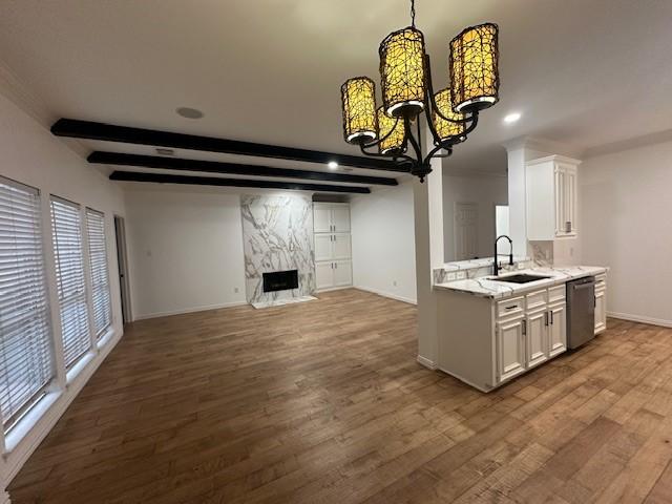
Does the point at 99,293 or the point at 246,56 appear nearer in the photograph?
the point at 246,56

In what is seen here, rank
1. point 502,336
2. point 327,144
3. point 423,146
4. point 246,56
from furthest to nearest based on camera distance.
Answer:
point 327,144 > point 423,146 > point 502,336 > point 246,56

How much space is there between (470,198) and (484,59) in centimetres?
550

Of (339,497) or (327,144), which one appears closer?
(339,497)

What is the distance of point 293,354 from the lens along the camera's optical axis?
3.66m

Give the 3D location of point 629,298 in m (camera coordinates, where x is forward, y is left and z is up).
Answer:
(4.19, -4.35, -0.69)

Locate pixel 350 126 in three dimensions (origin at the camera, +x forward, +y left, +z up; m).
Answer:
(1.54, -0.08, 0.68)

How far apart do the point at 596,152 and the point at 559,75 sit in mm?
3081

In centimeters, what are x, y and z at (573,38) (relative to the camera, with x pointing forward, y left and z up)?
(180, -151, 136)

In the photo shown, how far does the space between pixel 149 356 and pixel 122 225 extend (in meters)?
2.90

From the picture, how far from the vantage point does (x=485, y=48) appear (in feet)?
3.86

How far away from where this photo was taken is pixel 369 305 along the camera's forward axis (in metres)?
5.98

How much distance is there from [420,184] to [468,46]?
75.4 inches

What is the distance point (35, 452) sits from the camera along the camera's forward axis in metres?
2.06

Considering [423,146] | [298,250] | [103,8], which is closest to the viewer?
[103,8]

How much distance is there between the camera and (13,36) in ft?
5.27

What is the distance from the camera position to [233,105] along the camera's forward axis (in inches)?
101

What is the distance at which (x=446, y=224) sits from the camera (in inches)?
232

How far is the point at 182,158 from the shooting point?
4062mm

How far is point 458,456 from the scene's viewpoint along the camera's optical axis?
6.11 feet

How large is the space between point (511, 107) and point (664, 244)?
3213 millimetres

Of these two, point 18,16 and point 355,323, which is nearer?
point 18,16

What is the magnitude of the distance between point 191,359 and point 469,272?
359cm
